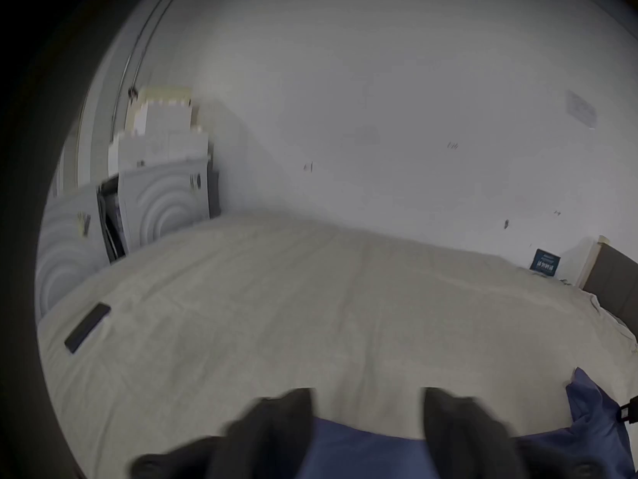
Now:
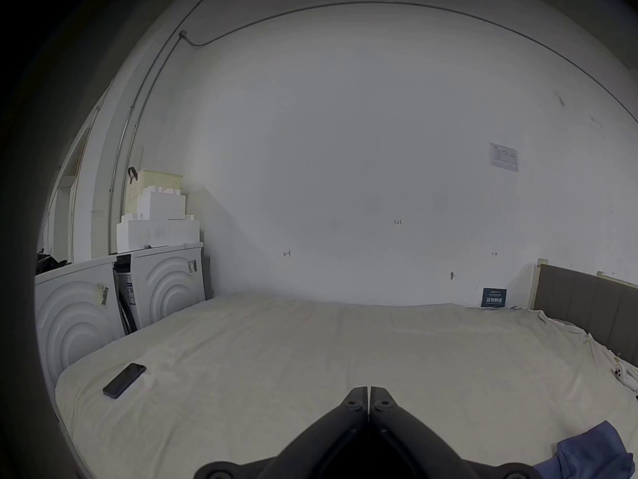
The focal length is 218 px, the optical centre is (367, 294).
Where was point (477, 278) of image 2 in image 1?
[532, 236]
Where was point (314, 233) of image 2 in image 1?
[344, 144]
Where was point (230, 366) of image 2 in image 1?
[201, 308]
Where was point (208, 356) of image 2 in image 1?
[180, 291]
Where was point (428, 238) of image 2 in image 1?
[487, 173]
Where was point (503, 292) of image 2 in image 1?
[557, 259]
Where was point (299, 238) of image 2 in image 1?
[326, 149]
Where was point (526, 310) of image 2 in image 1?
[576, 289]
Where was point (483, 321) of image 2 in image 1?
[538, 289]
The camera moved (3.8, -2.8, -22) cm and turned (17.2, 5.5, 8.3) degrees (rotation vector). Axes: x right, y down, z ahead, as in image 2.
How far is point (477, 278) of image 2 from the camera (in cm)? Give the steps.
In image 1: (532, 236)
Lens distortion: too large to triangulate
Estimated depth ≈ 121.6 cm
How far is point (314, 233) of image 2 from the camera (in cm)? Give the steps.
In image 1: (344, 144)
Lens distortion: too large to triangulate
Estimated depth ≈ 120.4 cm
